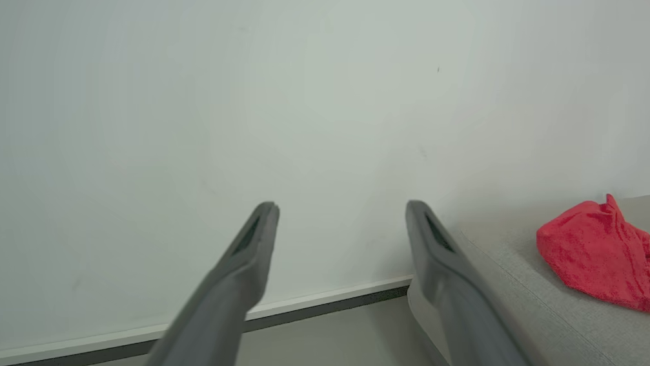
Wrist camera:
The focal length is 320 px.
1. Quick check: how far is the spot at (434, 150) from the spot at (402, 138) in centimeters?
9.7 cm.
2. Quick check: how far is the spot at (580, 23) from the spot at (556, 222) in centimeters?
48.8 cm.
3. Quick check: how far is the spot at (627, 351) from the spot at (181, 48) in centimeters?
70.8 cm.
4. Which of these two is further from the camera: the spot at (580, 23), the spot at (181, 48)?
The spot at (580, 23).
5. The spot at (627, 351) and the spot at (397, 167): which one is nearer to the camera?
The spot at (627, 351).
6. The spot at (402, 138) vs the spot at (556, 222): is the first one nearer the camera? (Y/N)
N.
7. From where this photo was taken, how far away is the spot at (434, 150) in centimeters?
67.4 cm.
